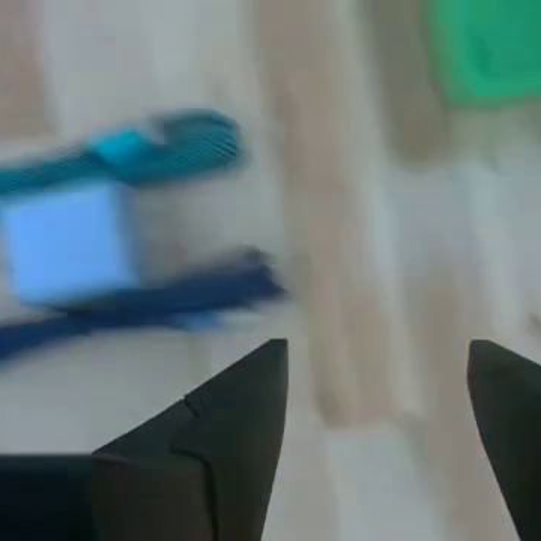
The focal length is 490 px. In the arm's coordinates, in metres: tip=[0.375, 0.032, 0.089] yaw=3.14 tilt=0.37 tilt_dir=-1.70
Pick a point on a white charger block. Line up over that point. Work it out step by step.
White charger block: at (66, 227)
Going straight down, the gripper lands at: (347, 317)
Gap right in the picture ≈ -0.105 m
Gap up in the picture ≈ 0.036 m
Picture right, in the arm's axes = (cos(yaw), sin(yaw)) = (cos(3.14), sin(3.14)) = (-1.000, 0.002)
Picture up, in the arm's axes = (-sin(yaw), cos(yaw)) = (-0.002, -1.000)
Move = gap right · picture right + gap up · picture up = -0.105 · (-1.000, 0.002) + 0.036 · (-0.002, -1.000) = (0.105, -0.036) m
New position = tip + move = (0.375, 0.032) + (0.105, -0.036) = (0.480, -0.004) m
Distance to move = √(0.105² + (-0.036)²) = 0.111 m
Lined up before moving (within 0.02 m)? 0.111 ≥ 0.02, so no
